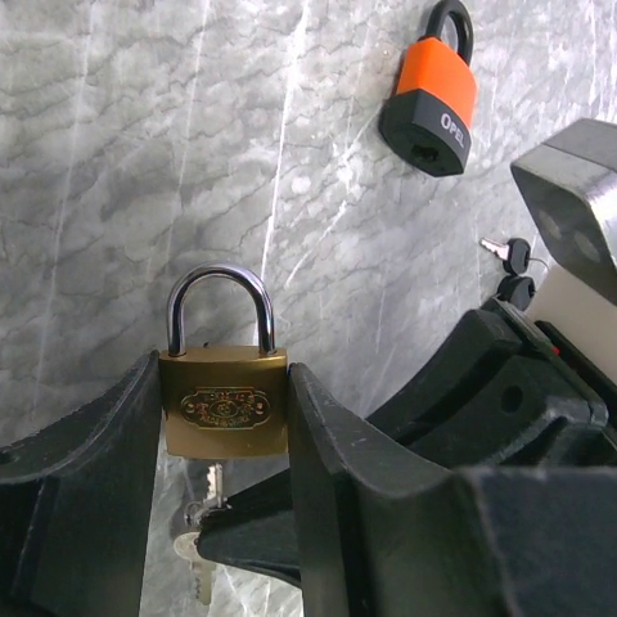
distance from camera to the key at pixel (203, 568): 187mm.
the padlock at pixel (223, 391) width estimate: 35mm.
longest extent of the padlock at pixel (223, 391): 58mm.
